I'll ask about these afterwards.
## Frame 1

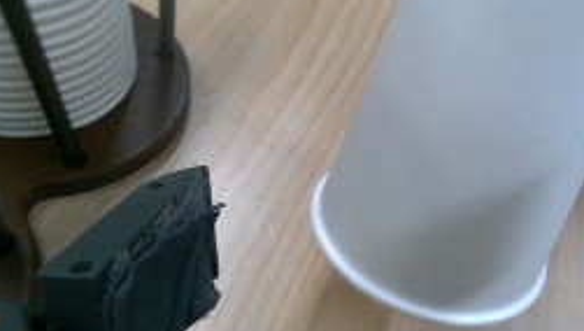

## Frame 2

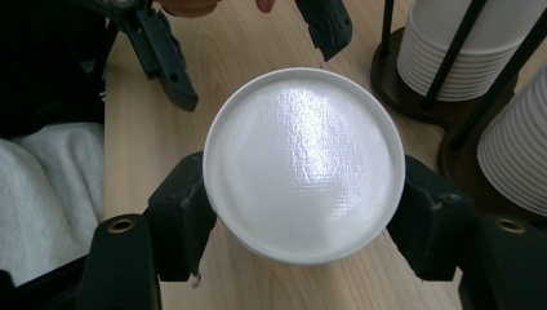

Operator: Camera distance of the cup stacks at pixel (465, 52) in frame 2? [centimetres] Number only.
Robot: 17
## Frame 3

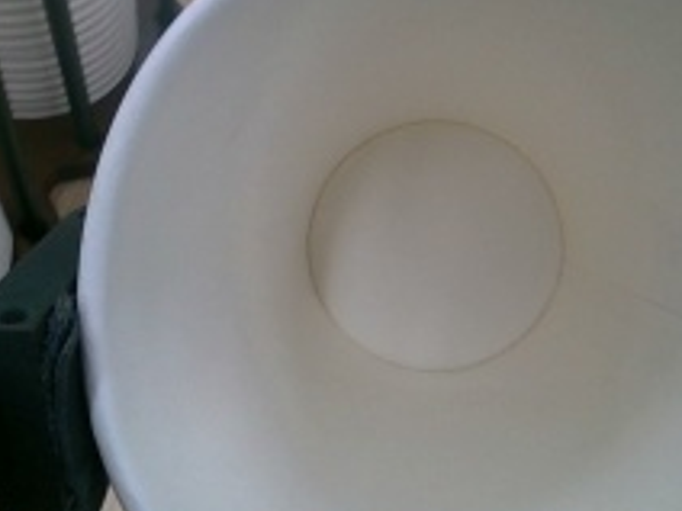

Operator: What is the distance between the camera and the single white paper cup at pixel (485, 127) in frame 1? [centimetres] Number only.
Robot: 11
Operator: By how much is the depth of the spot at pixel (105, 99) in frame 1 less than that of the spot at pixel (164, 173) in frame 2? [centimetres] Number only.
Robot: 4
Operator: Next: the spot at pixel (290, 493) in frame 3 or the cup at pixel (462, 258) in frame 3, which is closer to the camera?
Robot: spot at pixel (290, 493) in frame 3
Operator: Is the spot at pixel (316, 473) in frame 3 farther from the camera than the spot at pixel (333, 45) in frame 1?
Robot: no
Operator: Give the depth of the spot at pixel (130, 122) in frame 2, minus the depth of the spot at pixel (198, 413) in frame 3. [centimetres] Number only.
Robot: 21
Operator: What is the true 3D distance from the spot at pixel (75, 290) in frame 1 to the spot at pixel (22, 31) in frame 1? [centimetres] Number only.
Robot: 11
